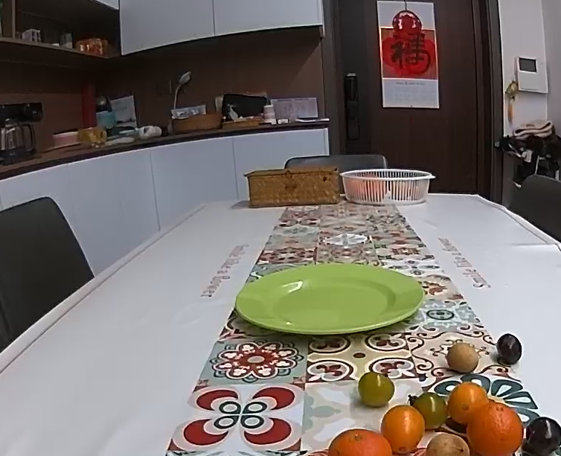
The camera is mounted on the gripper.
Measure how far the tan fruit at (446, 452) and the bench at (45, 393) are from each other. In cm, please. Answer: About 38.1 centimetres.
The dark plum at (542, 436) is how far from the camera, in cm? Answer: About 24.8 centimetres.
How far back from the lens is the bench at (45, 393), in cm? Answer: About 40.0 centimetres.
